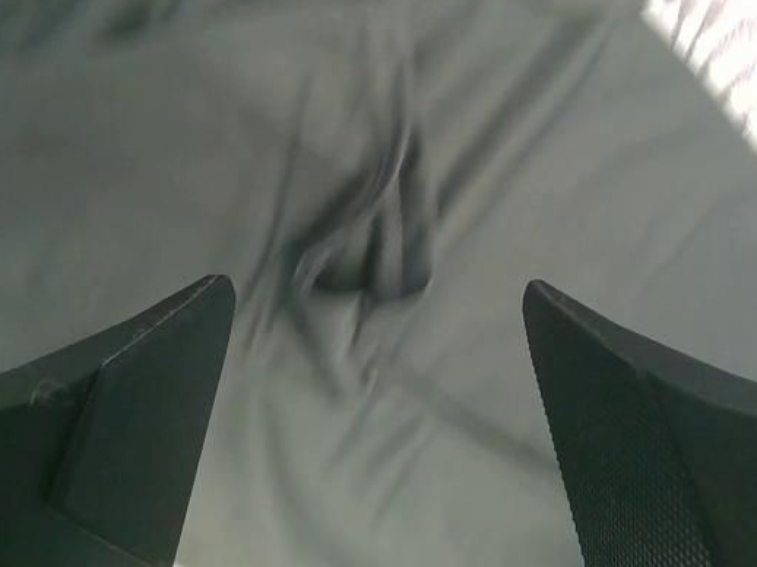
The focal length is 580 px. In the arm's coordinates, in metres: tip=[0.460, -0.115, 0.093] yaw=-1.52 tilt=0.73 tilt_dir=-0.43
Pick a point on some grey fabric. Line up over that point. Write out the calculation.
Grey fabric: pixel (294, 81)
Where the gripper would land: (299, 224)
Offset right in the picture ≈ 0.000 m
Offset up in the picture ≈ 0.053 m
Picture right, in the arm's axes = (cos(yaw), sin(yaw)) = (cos(-1.52), sin(-1.52)) = (0.051, -0.999)
Picture up, in the arm's axes = (-sin(yaw), cos(yaw)) = (0.999, 0.051)
Move = offset right × picture right + offset up × picture up = 0.000 × (0.051, -0.999) + 0.053 × (0.999, 0.051) = (0.053, 0.003) m
New position = tip + move = (0.460, -0.115) + (0.053, 0.003) = (0.513, -0.112) m
Length of the move = √(0.053² + 0.003²) = 0.053 m
Lined up before moving (within 0.02 m)? 0.053 ≥ 0.02, so no
